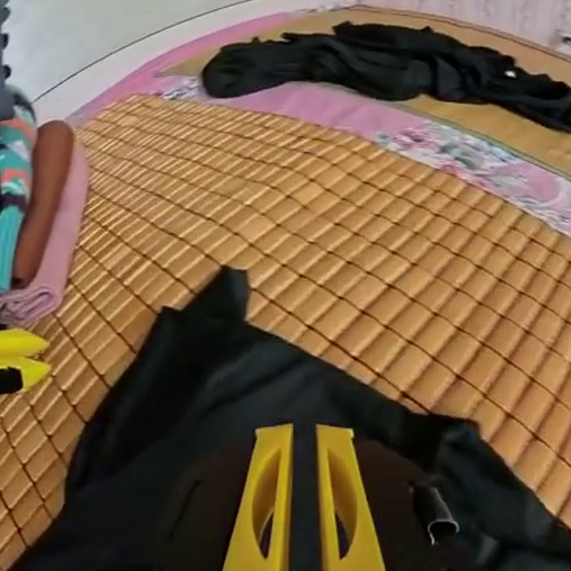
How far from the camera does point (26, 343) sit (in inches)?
12.53

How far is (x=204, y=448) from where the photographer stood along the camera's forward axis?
0.873ft

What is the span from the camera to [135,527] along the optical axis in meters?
0.229

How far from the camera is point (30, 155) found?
398 mm

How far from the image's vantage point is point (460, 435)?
23.6cm

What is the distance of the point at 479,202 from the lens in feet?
1.361

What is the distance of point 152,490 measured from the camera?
0.248 metres

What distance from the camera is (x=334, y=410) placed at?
10.77 inches

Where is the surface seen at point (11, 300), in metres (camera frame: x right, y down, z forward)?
(-0.303, -0.009, 0.355)

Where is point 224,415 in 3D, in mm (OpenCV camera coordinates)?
(-50, 102, 282)

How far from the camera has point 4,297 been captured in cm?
34.7
